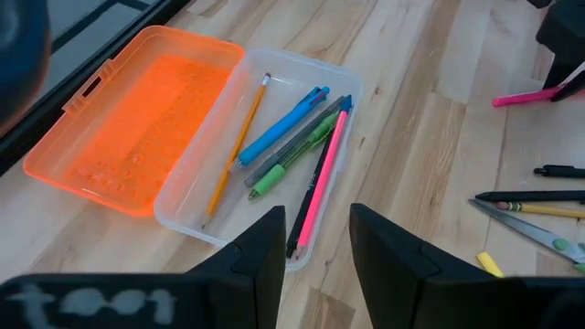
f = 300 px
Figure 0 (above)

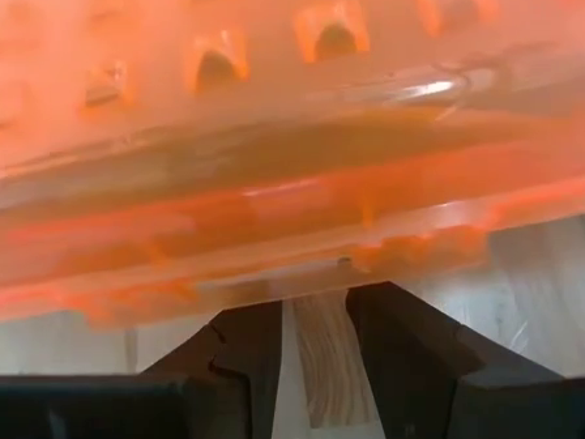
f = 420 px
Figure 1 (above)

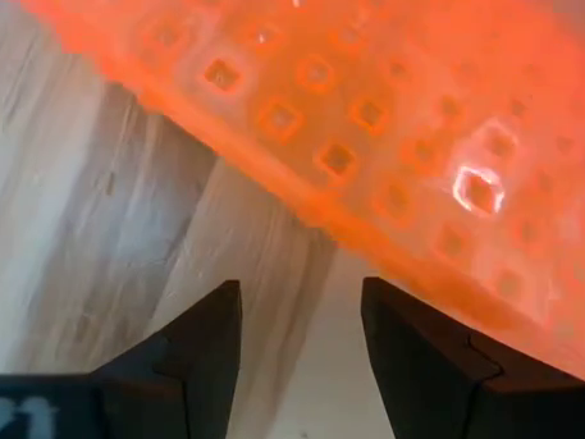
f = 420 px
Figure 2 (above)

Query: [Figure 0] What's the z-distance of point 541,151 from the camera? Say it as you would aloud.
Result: twelve inches
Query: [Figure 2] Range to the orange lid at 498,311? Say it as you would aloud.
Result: five inches
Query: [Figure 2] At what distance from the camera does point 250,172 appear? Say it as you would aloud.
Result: five inches
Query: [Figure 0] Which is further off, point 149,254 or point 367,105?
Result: point 367,105
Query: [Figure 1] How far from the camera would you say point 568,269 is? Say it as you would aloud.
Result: four inches
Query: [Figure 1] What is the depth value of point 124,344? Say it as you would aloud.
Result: four inches
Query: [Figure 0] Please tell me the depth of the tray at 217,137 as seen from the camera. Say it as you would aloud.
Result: twelve inches
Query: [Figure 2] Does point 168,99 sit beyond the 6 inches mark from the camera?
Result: no
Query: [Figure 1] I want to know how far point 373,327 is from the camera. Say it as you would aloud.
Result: four inches
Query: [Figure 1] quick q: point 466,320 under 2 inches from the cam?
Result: no
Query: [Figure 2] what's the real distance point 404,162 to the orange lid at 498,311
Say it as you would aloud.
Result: two inches
